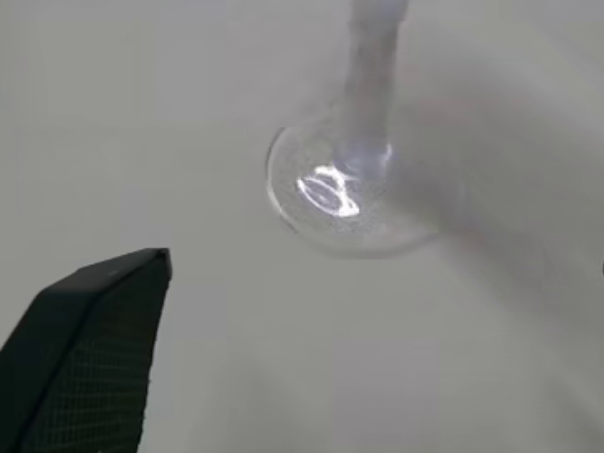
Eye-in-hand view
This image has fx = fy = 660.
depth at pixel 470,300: 206 millimetres
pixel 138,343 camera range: 88 millimetres
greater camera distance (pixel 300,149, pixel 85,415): Pixel 300,149
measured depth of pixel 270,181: 238 millimetres
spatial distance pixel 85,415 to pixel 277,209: 164 millimetres
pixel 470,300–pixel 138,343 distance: 141 millimetres
